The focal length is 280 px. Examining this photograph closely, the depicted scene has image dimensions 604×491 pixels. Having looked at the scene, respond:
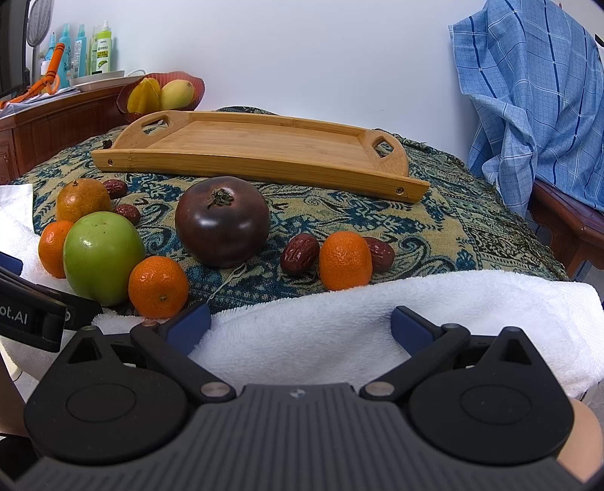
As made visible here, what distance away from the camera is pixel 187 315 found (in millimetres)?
112

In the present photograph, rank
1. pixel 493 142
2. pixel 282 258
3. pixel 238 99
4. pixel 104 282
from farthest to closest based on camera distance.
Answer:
pixel 238 99
pixel 493 142
pixel 282 258
pixel 104 282

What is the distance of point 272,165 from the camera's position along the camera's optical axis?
0.267 metres

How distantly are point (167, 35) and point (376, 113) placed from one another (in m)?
0.702

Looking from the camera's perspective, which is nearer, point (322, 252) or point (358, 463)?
point (358, 463)

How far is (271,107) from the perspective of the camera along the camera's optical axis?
0.753 metres

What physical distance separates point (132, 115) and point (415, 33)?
762mm

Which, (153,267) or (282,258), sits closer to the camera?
(153,267)

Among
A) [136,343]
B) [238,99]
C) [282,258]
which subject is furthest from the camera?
[238,99]

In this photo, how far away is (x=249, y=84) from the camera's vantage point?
723 mm

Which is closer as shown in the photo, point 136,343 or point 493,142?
point 136,343

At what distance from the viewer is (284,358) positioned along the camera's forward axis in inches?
4.87

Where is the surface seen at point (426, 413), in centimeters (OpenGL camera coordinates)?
(2.6, -3.6, -4.6)

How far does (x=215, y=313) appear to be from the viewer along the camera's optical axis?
158 mm

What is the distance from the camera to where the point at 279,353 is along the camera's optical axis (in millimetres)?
124

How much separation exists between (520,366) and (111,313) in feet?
0.637

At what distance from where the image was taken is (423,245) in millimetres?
227

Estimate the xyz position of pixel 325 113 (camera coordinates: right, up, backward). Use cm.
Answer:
(7.7, 36.5, -74.7)

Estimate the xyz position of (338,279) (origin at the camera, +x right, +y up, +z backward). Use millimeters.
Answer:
(24, -23, -167)

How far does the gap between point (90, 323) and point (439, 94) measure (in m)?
0.889

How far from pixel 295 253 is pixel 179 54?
2.793ft

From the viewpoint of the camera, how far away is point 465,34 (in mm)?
511

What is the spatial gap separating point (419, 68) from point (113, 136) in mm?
784
